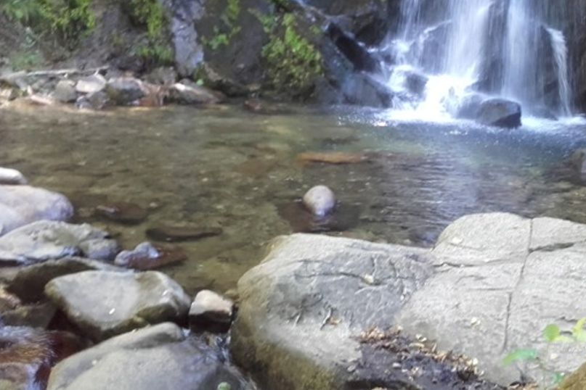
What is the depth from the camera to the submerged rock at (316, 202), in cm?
648.4
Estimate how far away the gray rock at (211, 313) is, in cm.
412.9
